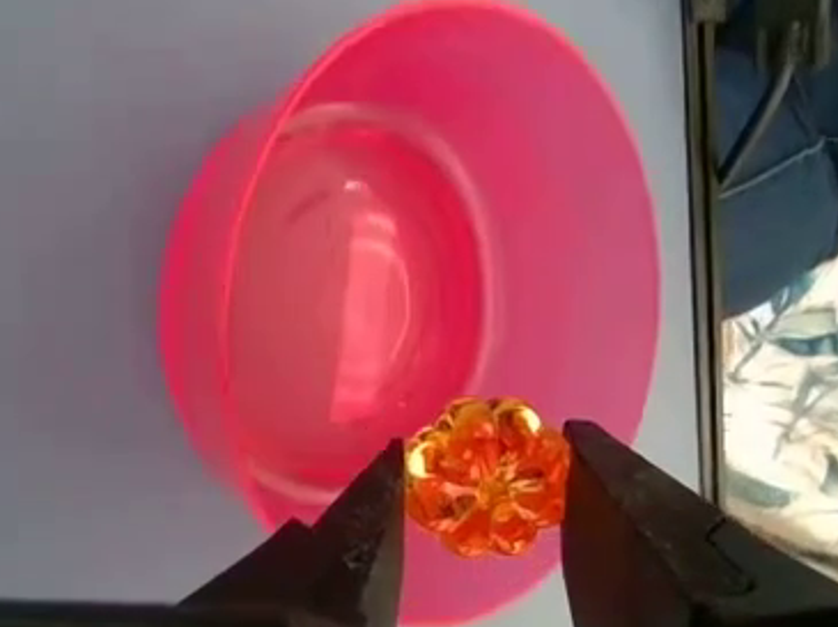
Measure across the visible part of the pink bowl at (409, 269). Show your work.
Real size ≈ 10.6 cm
Edge pixels: (159, 313), (646, 188)
Size in pixels = √((646 − 159)² + (313 − 188)²) = 503 px
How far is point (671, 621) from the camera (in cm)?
6.6
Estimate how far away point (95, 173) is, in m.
0.135
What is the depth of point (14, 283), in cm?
12.7
